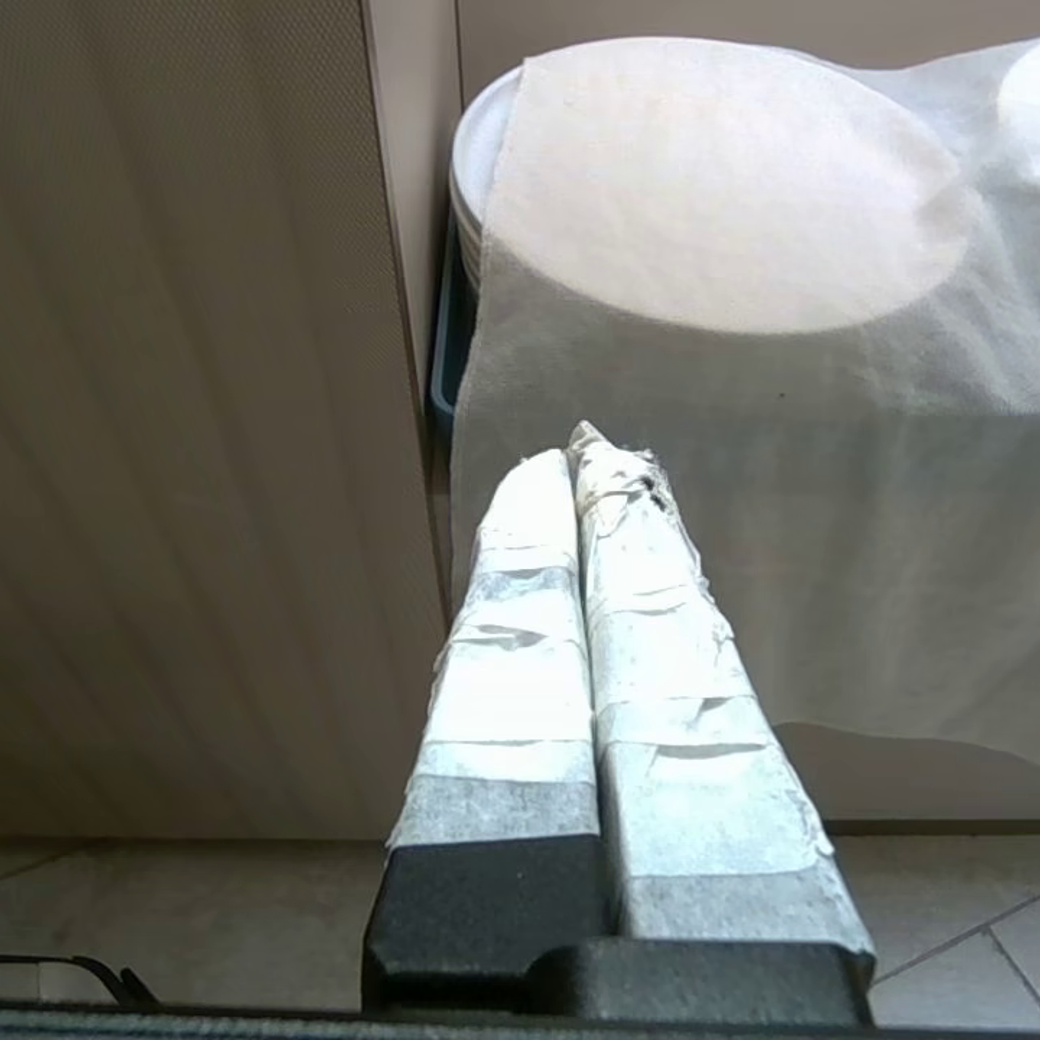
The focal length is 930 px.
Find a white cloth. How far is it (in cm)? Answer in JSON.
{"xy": [868, 506], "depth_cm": 39.6}
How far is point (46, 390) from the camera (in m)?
0.349
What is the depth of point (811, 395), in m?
0.363
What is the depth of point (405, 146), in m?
0.313
